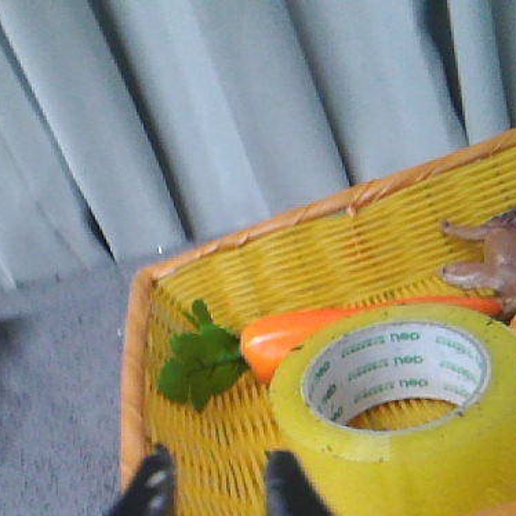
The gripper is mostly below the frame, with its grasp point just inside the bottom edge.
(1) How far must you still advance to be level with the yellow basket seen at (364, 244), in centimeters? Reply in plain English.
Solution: In the pointing direction, the distance still to close between the jaws and the yellow basket seen at (364, 244) is 33.4 centimeters.
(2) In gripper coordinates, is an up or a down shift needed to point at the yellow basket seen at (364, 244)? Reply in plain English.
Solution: For pointing at the yellow basket seen at (364, 244), the required vertical shift in the gripper's frame is down.
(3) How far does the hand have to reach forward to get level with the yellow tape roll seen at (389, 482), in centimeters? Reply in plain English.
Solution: In the pointing direction, the distance still to close between the jaws and the yellow tape roll seen at (389, 482) is 12.2 centimeters.
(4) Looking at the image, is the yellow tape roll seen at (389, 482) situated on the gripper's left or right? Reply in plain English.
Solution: Relative to the end effector, the yellow tape roll seen at (389, 482) falls on the right.
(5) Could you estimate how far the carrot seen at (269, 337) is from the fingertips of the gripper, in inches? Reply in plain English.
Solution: The gap between the jaw tips and the carrot seen at (269, 337) is about 10.6 inches.
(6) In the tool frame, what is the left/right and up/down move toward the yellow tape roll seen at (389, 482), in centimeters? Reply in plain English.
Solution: The in-plane displacement from the gripper axis to the yellow tape roll seen at (389, 482) amounts to 7.0 centimeters to the right and 8.0 centimeters down.
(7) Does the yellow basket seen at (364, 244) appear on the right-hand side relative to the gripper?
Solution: Yes
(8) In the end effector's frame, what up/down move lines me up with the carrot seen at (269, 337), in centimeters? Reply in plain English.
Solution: The TCP, moving up or down in the gripper's own frame to center on the carrot seen at (269, 337), needs to go 7.4 centimeters down.
